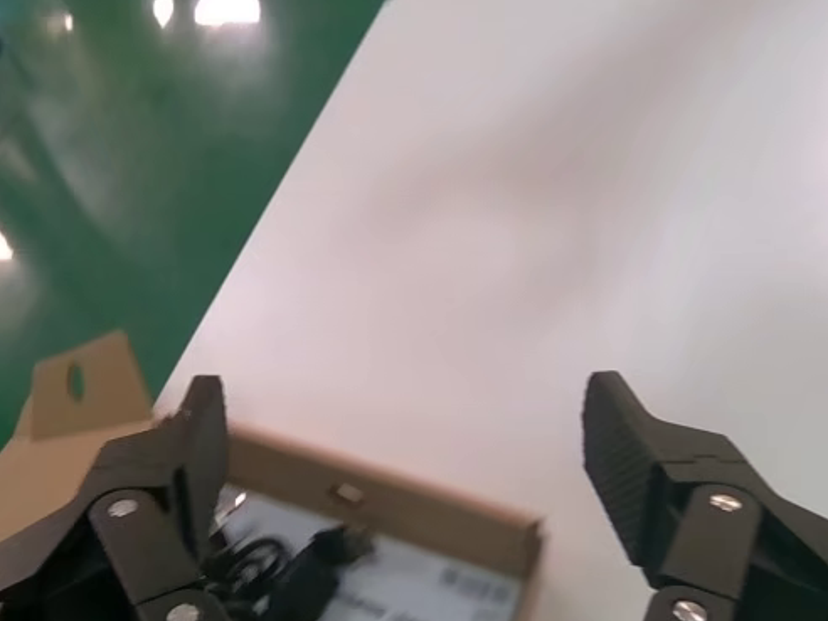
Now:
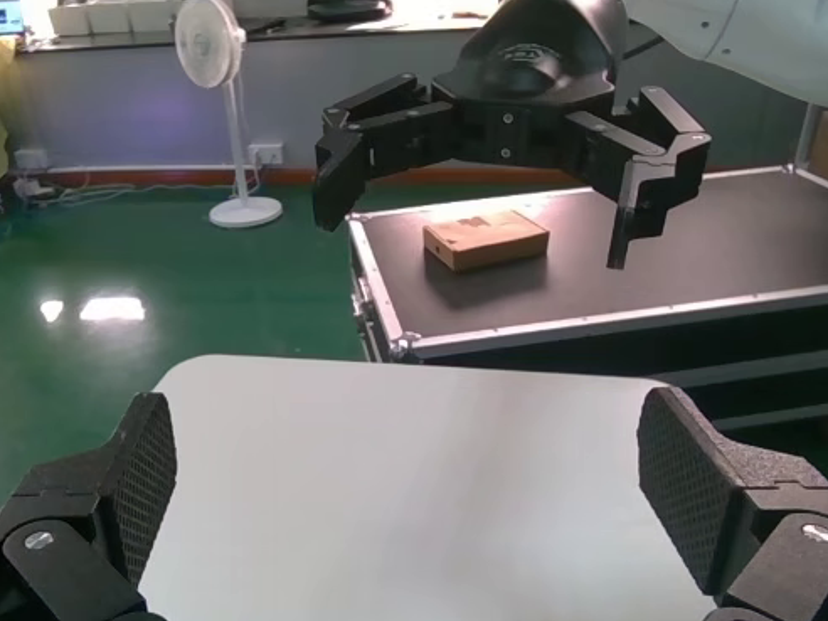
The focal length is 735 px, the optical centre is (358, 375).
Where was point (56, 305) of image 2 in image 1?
[167, 2]
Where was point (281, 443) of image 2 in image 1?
[571, 89]
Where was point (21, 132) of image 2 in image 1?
out of view
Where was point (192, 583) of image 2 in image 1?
[491, 276]
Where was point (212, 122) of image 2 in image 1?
out of view
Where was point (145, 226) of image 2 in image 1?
out of view
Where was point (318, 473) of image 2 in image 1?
[636, 127]
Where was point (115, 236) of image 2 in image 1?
out of view
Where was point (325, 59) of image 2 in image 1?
out of view
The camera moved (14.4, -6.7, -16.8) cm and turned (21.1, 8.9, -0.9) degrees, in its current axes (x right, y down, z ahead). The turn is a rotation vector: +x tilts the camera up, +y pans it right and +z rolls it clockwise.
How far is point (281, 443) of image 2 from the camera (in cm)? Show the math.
In image 1: (571, 89)
Lens distortion: small
Corrected for the turn = (571, 89) rotated by (-21.1, -8.9, 0.9) degrees = (443, 380)
Disparity in x = 443 − 281 = 162 px
Pixels from centre = 443 − 358 = 85 px
Depth = (focal length × move right − pixels from centre × move ahead) ÷ disparity = (735 × 14.4 − 85 × (-16.8)) ÷ 162 = (10584 − (-1428)) ÷ 162 = 12012 ÷ 162 = 74.1 cm
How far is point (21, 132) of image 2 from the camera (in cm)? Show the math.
In image 1: out of view, so can't triangulate
Depth by eye ≈ 344.5 cm
